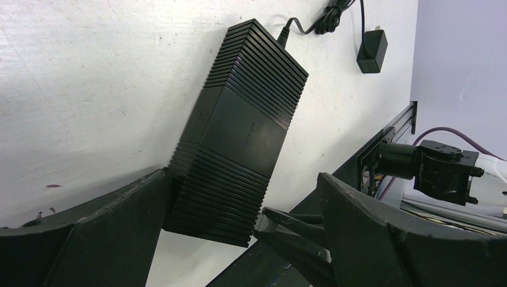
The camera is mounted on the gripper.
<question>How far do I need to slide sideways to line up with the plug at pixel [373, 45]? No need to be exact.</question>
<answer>right: 17 cm</answer>
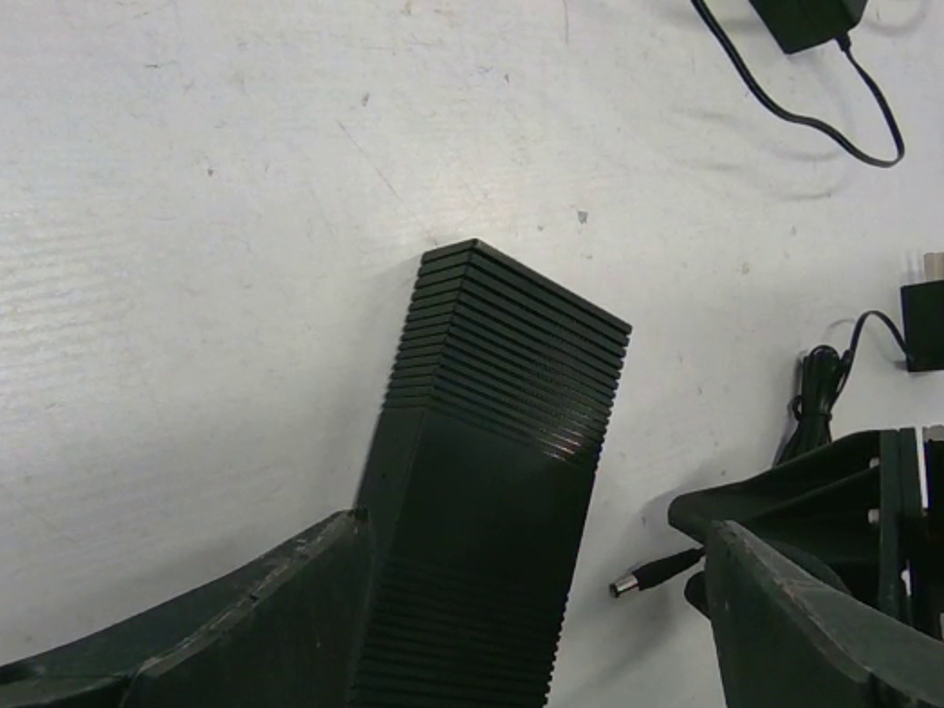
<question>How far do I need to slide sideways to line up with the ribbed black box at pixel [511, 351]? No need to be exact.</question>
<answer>left: 1 cm</answer>
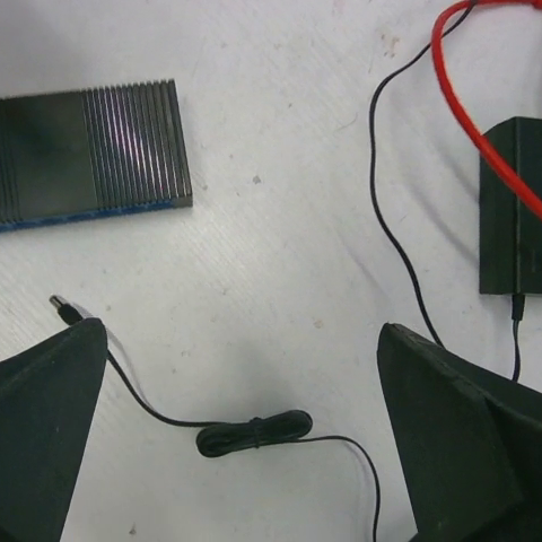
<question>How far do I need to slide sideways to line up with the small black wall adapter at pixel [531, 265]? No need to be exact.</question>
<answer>right: 16 cm</answer>
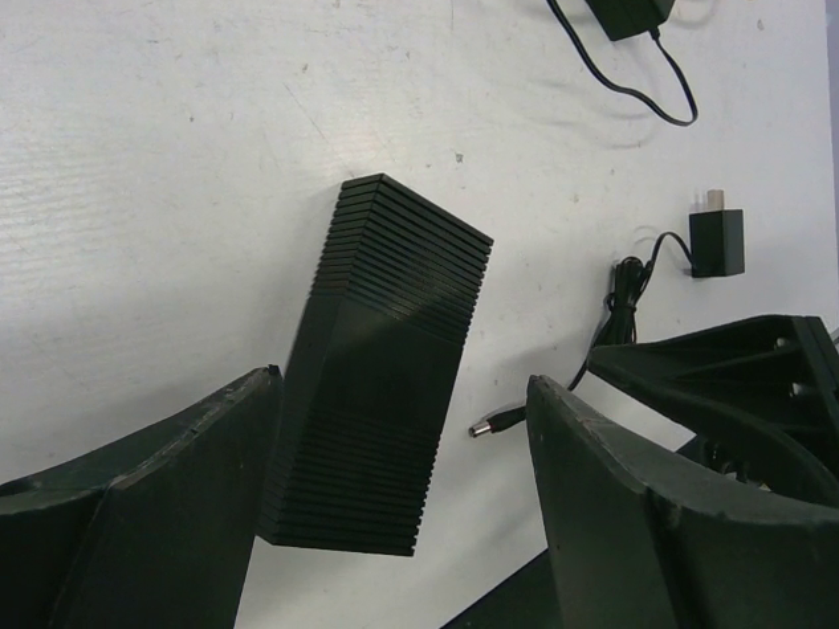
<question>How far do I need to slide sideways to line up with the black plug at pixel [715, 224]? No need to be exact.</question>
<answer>right: 21 cm</answer>
